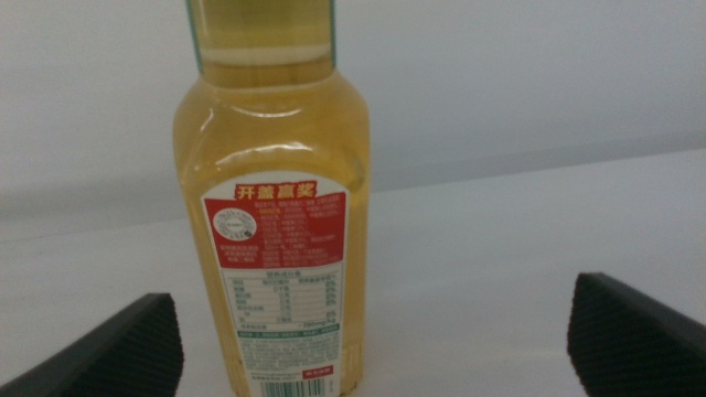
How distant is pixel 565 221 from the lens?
329 millimetres

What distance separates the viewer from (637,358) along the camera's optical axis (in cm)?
9.3

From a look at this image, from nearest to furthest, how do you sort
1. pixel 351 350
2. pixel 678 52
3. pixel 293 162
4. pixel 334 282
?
pixel 293 162
pixel 334 282
pixel 351 350
pixel 678 52

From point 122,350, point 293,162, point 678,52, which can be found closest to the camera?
point 122,350

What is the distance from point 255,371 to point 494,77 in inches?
11.54

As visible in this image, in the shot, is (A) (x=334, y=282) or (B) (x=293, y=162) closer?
(B) (x=293, y=162)

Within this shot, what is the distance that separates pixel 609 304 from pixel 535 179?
0.908 ft

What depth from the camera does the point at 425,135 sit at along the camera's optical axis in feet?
1.34

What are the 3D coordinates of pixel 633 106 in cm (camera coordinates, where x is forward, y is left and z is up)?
(43.8, -24.0, 8.3)

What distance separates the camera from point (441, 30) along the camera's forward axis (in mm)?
358

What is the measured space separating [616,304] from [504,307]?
0.17 meters

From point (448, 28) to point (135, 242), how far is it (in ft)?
0.84

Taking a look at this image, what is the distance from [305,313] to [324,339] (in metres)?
0.02

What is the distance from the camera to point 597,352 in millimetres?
106

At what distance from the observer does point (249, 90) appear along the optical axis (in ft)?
0.47

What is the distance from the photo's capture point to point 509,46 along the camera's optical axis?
0.38m

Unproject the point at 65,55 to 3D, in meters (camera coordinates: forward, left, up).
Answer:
(0.299, 0.174, 0.087)

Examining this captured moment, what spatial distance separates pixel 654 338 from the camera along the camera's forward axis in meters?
0.09

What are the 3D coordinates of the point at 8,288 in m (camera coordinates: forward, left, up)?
(0.281, 0.196, -0.049)

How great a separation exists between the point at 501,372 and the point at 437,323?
0.128ft

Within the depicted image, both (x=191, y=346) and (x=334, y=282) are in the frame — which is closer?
(x=334, y=282)

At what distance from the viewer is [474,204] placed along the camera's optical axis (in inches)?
13.45

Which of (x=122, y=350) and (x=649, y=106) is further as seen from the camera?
(x=649, y=106)
